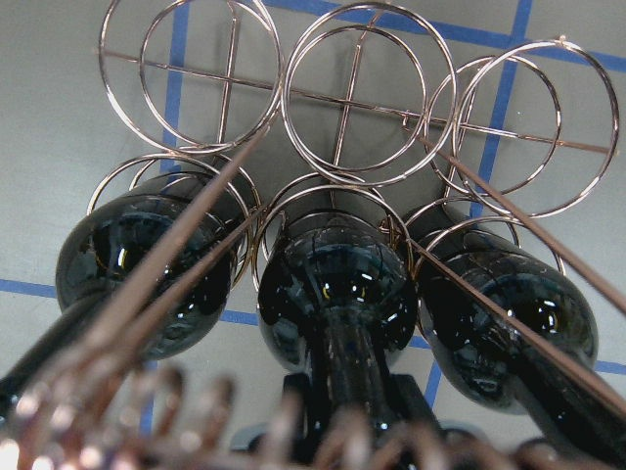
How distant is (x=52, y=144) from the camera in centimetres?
33.1

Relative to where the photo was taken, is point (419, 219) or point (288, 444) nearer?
point (288, 444)

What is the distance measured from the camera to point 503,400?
0.190 m

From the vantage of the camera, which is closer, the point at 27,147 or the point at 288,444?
the point at 288,444

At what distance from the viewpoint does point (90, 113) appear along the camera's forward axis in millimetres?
326

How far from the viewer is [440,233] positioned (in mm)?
255

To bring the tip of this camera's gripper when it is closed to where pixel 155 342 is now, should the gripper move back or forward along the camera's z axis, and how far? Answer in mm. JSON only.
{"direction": "forward", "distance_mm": 23}

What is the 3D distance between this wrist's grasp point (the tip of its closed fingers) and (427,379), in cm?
25.1

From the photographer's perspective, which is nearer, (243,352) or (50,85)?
(50,85)

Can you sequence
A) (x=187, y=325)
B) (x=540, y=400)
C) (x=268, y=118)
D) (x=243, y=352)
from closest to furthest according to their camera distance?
(x=540, y=400)
(x=187, y=325)
(x=268, y=118)
(x=243, y=352)

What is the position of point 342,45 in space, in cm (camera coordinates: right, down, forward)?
(1.7, -13.2, 31.9)

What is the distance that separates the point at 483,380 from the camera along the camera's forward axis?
19.4 cm

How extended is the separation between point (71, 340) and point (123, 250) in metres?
0.051

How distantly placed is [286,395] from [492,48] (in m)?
0.289

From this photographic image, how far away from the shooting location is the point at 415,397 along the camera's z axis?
13.8 cm

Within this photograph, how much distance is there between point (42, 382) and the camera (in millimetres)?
121

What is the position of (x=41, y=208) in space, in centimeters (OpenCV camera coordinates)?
(-21.0, -1.8, 34.2)

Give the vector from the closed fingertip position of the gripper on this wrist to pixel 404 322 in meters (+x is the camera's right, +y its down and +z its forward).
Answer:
(0.023, -0.025, 0.018)

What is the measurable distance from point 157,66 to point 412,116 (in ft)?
0.605

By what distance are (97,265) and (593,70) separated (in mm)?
350

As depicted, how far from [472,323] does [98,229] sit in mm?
164

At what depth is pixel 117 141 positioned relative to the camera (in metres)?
0.331

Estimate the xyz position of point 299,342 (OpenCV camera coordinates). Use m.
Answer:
(-0.007, 0.041, 0.169)

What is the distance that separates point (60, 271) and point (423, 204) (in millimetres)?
249

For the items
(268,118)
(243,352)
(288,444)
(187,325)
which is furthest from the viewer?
(243,352)

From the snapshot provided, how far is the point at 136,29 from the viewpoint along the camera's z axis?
0.313 meters

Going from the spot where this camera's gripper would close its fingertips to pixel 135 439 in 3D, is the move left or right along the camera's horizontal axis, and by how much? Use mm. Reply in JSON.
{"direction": "left", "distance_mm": 56}
